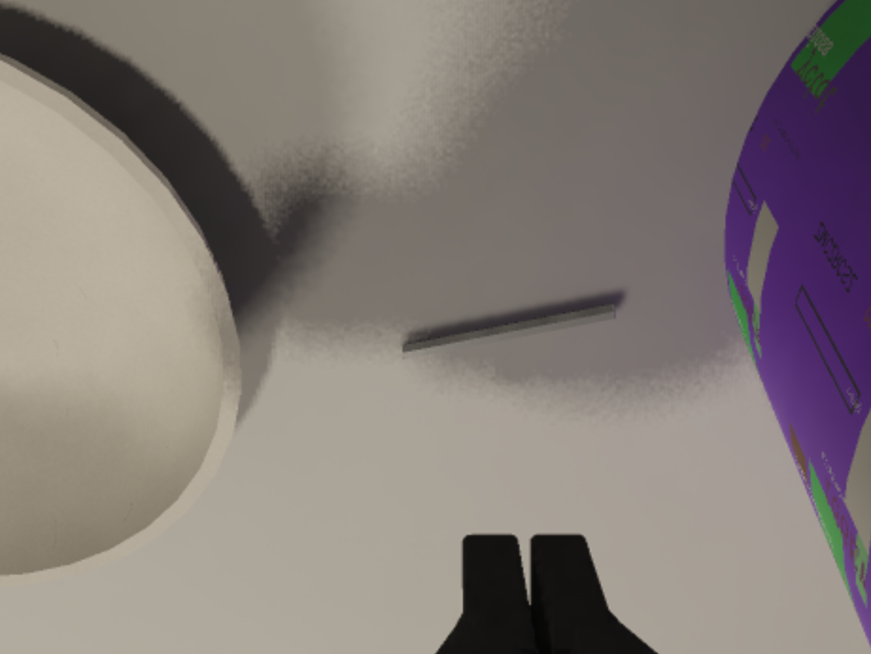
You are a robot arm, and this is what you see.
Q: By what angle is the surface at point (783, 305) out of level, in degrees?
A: 90
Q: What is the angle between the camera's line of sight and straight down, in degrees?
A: 34
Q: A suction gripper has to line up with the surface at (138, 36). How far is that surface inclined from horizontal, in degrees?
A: 0
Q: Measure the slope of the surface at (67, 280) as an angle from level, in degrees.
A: 0
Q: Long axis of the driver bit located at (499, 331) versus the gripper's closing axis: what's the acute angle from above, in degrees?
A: 13
